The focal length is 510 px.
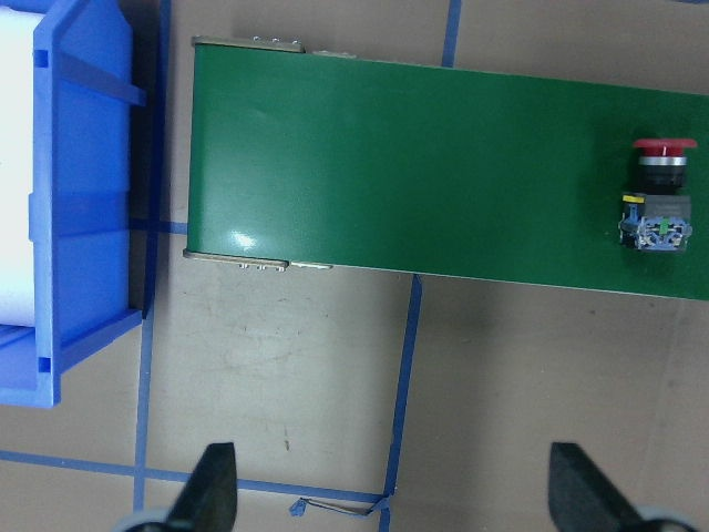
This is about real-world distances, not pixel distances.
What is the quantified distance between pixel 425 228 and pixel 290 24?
8.22 inches

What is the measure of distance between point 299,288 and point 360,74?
0.19m

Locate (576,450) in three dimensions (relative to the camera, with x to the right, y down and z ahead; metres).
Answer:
(0.059, 0.049, 0.138)

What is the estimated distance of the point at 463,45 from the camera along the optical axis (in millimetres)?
431

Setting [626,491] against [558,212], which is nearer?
[558,212]

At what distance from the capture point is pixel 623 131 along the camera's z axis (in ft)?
1.23

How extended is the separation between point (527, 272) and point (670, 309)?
17.4 centimetres

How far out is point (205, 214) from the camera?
0.39m

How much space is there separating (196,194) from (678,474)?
506mm

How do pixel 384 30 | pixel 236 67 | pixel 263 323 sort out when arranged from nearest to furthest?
pixel 236 67
pixel 384 30
pixel 263 323

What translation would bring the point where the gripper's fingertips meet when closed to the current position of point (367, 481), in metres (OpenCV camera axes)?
(-0.003, 0.146, 0.330)

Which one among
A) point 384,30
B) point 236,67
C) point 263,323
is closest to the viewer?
point 236,67

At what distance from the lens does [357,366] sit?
18.65 inches

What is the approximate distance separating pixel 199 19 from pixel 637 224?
381mm

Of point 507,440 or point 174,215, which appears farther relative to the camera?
point 507,440

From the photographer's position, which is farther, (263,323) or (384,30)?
(263,323)

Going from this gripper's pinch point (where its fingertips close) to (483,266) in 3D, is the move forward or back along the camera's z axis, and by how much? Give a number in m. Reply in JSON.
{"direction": "forward", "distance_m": 0.228}

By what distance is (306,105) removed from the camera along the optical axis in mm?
374

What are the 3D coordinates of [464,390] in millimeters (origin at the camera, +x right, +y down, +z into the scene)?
(99, 114, 476)

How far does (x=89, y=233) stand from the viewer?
0.38 m

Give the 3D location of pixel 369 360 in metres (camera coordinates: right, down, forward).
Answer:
(0.011, 0.085, 0.473)

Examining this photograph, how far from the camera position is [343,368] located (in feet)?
1.55

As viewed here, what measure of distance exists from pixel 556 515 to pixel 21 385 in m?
0.34

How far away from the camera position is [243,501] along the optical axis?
495 mm

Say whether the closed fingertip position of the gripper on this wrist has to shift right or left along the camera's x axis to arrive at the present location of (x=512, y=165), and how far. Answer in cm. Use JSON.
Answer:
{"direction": "right", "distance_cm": 10.2}

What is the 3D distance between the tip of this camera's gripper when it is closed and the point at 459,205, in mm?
254

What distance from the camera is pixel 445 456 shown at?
0.49 metres
